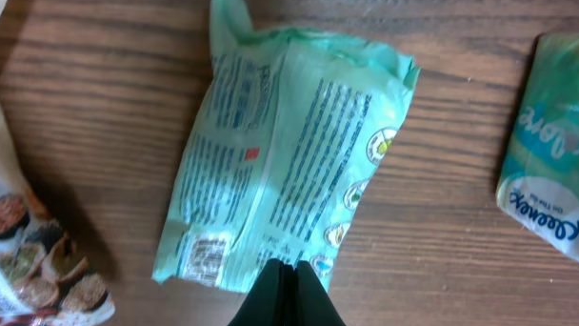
Input: Could you estimate how far the spot at <17, 91> is from the camera? Round it.
Output: 12 cm
Input: how far away is the spot at <541, 252> from the camera in this shot
Round it.
Output: 16 cm
Input: Tell me how far into the scene the spot at <118, 10> sits, measured from the camera. Round it.
Output: 11 cm
Input: Quick one: depth of the spot at <554, 115>? Round it.
Output: 11 cm
Input: Say how far the spot at <17, 91> is from the spot at <112, 42>. Round it.
Output: 4 cm
Input: What's the range from the camera to the spot at <47, 26>? Round it.
Output: 11 cm
Input: camera to the spot at <353, 192> distance pls
Round it.
Output: 10 cm
